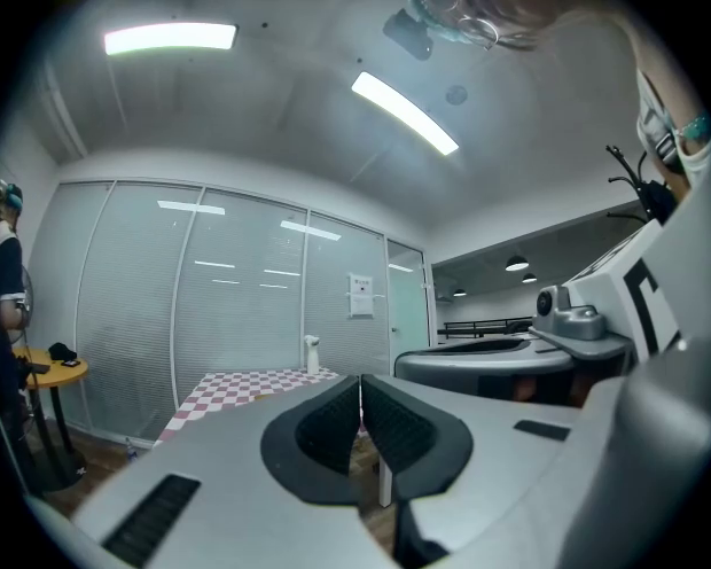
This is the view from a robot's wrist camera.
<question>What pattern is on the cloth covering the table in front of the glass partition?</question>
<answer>Pink and white checks</answer>
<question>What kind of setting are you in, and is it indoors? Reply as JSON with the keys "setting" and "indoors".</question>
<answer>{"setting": "room with a glass partition wall", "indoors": true}</answer>
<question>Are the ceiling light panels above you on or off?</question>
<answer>The ceiling light panels are on.</answer>
<question>Estimate the distance from the camera to the checked table @ (256, 386). [metres]</question>
<answer>I'd say 0.93 m.</answer>
<question>Is point (377, 265) out past 3 m from the camera? Return a boolean.</question>
<answer>false</answer>
<question>Which of point (495, 294) and point (388, 204) is at the front, depth-wise?</question>
<answer>Point (388, 204) is closest.</answer>
